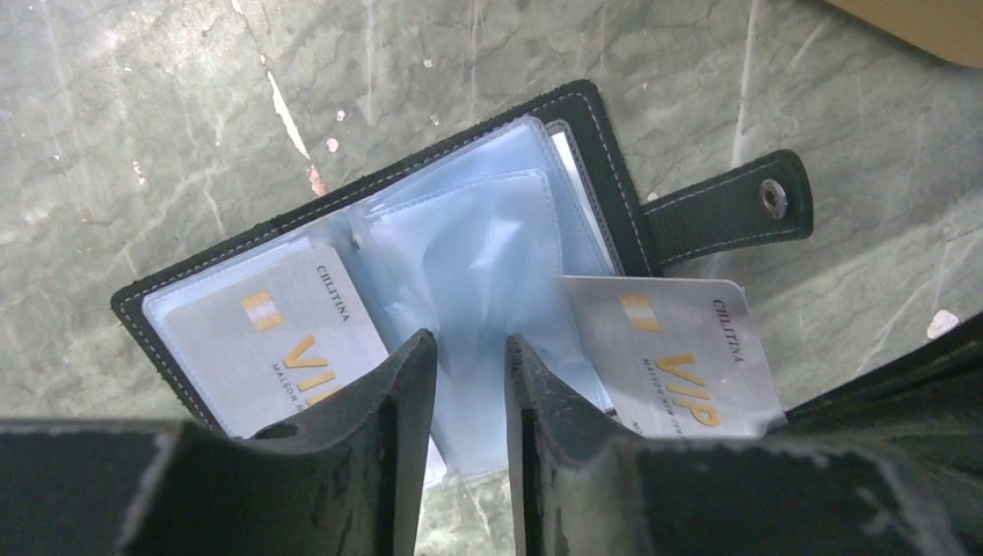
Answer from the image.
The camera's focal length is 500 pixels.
Suppose a sheet of paper hides the photo's right half. Would most of the white credit card near x=667, y=327 be hidden? -> Yes.
If the white credit card near x=667, y=327 were mistakenly moved to exactly where the white VIP card near x=275, y=341 is, would it shift to the left or right? -> Left.
